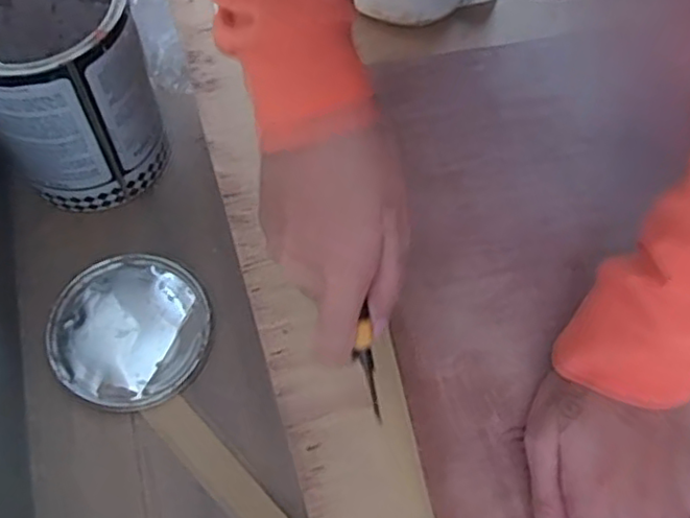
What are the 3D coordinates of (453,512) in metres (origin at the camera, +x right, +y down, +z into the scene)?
(0.057, 0.133, 0.360)

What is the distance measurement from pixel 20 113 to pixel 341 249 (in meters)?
0.36

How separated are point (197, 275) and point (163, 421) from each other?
14.7 centimetres

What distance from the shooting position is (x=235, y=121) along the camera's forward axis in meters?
0.49

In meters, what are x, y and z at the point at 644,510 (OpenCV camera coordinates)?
(0.143, 0.121, 0.336)

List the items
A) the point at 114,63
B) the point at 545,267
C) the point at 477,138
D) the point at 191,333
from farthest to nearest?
the point at 191,333 > the point at 114,63 > the point at 477,138 > the point at 545,267

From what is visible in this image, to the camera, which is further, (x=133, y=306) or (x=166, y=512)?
(x=133, y=306)

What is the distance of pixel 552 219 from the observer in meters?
0.44

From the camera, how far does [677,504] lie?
1.124ft

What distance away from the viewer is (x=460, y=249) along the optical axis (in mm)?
436

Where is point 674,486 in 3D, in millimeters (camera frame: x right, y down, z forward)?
(162, 112, 346)

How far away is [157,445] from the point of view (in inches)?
23.09

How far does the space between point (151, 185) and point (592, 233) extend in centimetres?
44.8

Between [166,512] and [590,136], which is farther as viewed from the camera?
[166,512]

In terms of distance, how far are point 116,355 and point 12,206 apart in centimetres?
19.1

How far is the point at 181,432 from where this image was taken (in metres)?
0.59

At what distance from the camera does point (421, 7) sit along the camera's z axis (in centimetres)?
52.0

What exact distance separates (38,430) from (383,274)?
40.5 centimetres

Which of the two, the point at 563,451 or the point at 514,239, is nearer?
the point at 563,451

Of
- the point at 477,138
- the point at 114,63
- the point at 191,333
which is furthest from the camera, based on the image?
the point at 191,333

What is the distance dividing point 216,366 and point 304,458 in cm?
24.9

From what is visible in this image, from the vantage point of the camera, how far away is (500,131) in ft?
1.56

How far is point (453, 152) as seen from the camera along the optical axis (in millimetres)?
467
